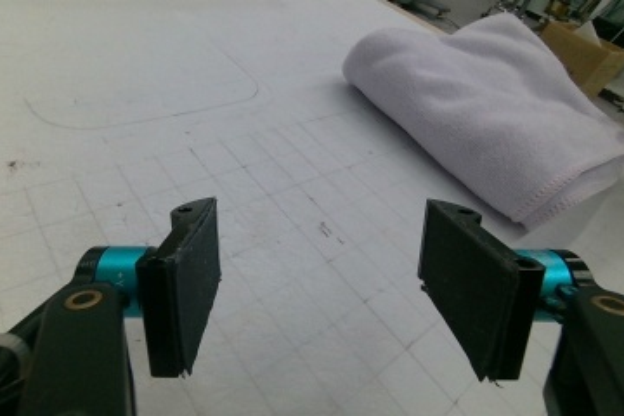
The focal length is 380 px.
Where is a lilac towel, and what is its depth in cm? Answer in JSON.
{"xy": [474, 89], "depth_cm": 24.7}
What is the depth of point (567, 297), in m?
0.07
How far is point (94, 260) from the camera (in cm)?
7.7
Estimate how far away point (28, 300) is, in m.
0.12
